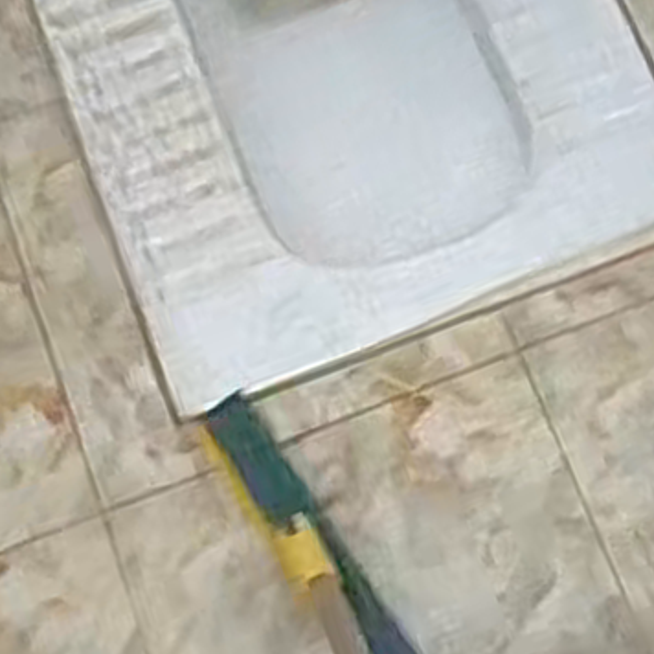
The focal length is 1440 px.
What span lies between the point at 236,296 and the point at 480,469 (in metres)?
0.212

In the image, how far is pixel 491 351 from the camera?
98.0 cm

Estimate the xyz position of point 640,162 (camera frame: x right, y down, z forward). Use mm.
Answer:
(228, -119, 1031)

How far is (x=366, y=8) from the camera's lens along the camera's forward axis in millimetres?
1213

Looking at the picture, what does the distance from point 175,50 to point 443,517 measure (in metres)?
0.404

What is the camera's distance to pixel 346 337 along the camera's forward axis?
3.295 feet

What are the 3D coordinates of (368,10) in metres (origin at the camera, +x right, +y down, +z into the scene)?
(0.035, -0.268, 1.209)

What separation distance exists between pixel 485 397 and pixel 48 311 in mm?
310

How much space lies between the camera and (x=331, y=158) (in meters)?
1.100

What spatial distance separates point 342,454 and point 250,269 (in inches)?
6.17

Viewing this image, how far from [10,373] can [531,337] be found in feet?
1.184

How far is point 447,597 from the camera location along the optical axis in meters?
0.943

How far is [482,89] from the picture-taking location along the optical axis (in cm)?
109.4

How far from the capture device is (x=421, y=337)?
99.2cm

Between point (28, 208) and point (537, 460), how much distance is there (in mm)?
402

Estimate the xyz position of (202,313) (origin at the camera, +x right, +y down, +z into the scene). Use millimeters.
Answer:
(-86, -10, 1017)

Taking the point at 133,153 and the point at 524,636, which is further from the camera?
the point at 133,153

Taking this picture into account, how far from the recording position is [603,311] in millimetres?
1005

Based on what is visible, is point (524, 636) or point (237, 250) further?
point (237, 250)

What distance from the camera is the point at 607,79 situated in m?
1.057
